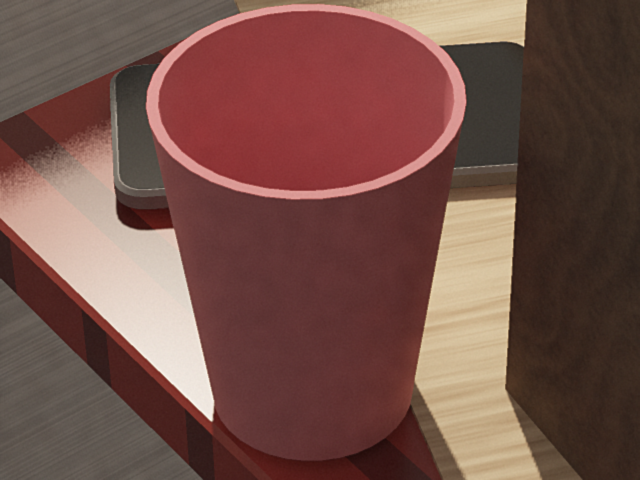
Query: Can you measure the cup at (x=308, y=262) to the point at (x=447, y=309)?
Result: The segment joining the cup at (x=308, y=262) and the point at (x=447, y=309) has a length of 11.7 centimeters.
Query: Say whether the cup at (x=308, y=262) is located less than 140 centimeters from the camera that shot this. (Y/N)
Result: Y
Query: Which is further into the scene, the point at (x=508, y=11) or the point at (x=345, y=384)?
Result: Comparing the point at (x=508, y=11) with the point at (x=345, y=384), the object at greater depth is the point at (x=508, y=11).
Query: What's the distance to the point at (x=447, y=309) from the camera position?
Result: From the look of it, the point at (x=447, y=309) is 69.5 centimeters from the camera.
